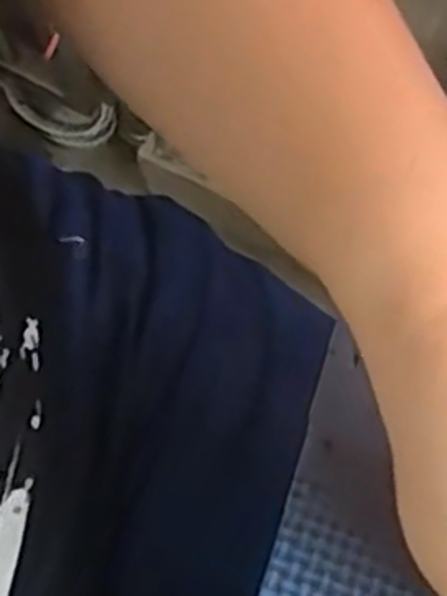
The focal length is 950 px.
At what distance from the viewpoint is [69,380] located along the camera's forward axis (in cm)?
40.7

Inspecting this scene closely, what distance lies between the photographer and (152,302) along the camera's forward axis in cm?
43.2

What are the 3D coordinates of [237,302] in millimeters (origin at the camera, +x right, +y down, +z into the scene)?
(7, 2, 454)

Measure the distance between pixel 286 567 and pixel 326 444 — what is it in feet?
0.110

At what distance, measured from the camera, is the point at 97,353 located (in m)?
0.417

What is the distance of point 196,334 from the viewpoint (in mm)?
433

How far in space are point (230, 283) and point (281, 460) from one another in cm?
8.7

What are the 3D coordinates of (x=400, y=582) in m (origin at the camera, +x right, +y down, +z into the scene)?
(0.046, 0.072, 0.252)

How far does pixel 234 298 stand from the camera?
455mm

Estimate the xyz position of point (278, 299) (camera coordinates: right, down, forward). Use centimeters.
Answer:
(2.8, 0.0, 47.5)

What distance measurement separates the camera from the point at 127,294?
42.9 centimetres

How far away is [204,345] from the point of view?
432 mm

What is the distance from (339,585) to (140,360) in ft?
0.609

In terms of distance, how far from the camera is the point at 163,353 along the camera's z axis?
0.425 meters

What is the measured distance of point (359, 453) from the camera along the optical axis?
0.878 ft
